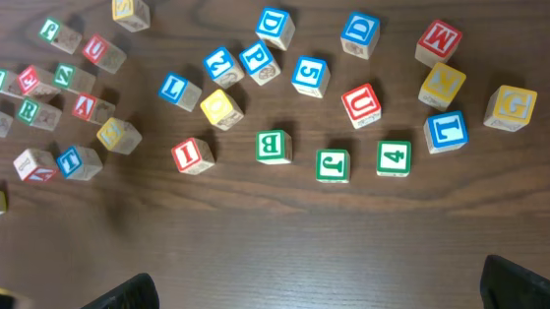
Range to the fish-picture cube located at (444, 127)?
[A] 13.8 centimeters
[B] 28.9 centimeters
[B] 28.9 centimeters

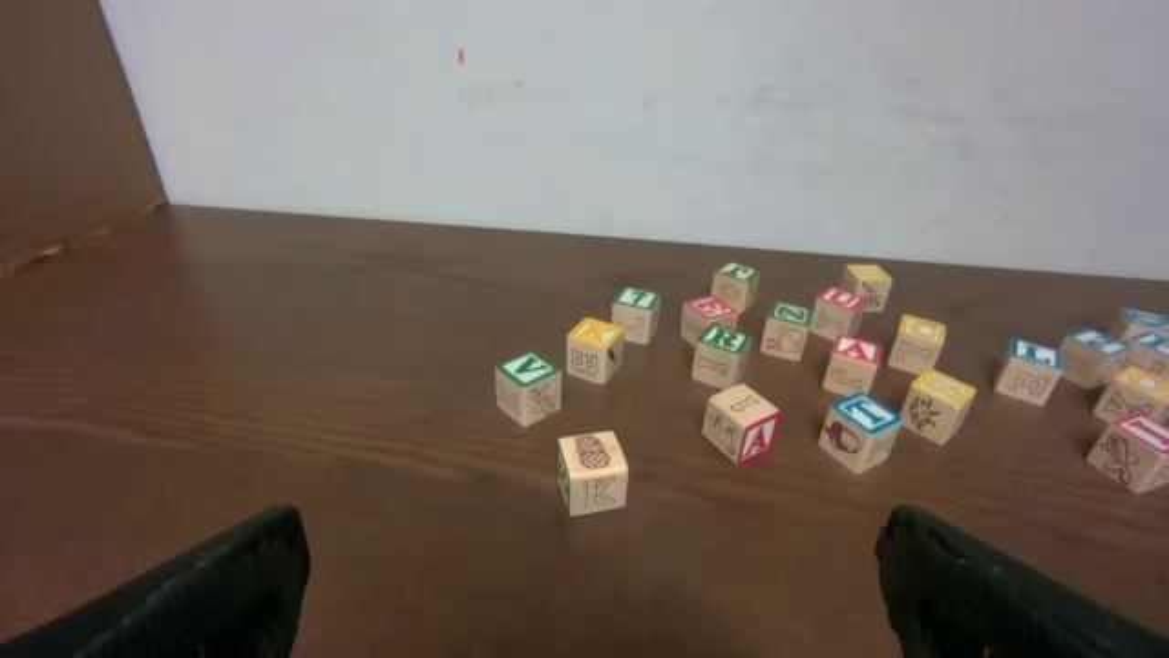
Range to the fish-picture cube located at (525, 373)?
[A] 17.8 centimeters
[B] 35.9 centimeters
[B] 35.9 centimeters

